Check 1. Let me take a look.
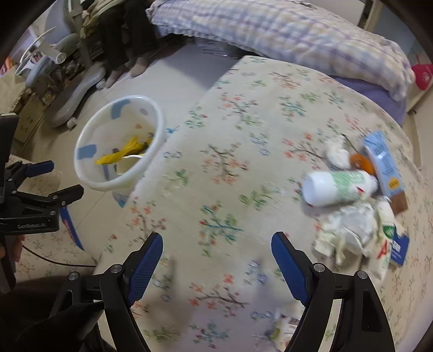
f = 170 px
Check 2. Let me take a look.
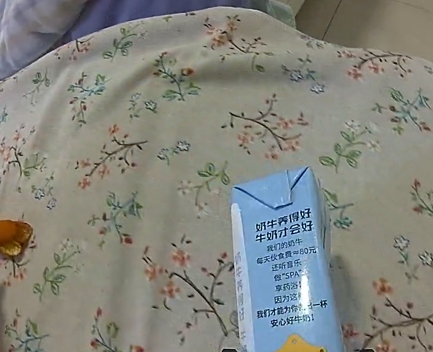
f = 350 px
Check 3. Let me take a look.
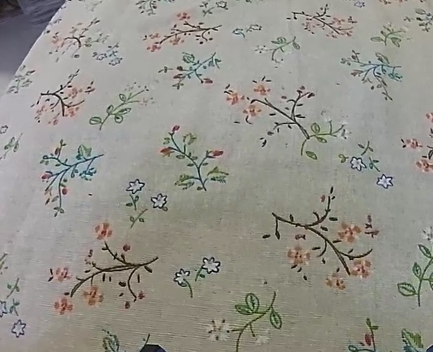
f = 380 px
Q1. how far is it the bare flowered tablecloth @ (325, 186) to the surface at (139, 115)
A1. ~12.5 cm

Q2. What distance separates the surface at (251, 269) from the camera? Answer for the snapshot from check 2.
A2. ~11.8 cm

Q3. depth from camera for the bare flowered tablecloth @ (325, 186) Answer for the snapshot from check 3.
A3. ~19.1 cm

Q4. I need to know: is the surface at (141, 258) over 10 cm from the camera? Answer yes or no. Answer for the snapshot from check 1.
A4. No

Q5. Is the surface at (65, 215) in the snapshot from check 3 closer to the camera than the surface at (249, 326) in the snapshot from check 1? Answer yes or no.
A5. No

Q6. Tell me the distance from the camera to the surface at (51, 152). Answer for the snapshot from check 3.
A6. ~23.2 cm

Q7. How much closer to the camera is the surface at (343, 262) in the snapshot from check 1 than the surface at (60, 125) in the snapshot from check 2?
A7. 13.1 cm

